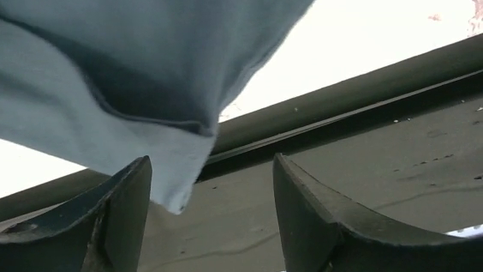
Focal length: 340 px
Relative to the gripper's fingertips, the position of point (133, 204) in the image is lower.
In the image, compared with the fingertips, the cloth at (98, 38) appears higher.
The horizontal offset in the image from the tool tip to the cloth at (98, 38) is 54mm left.
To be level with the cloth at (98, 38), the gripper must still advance 52mm.
